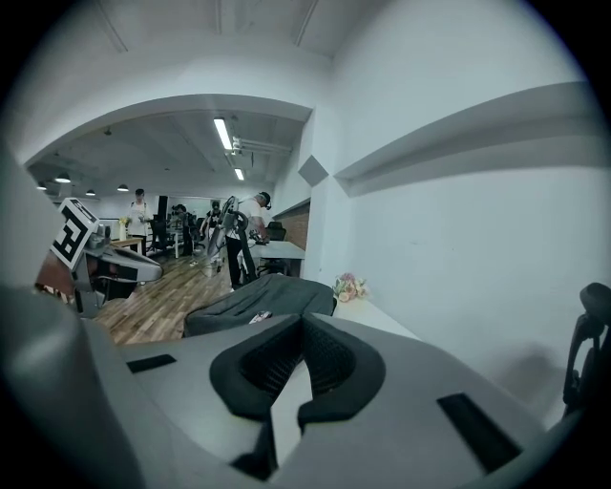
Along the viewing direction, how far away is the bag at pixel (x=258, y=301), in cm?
44.9
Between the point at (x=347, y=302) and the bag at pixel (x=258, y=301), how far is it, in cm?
36.1
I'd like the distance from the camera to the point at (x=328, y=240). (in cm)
105.0
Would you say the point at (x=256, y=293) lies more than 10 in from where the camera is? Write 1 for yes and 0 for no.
1
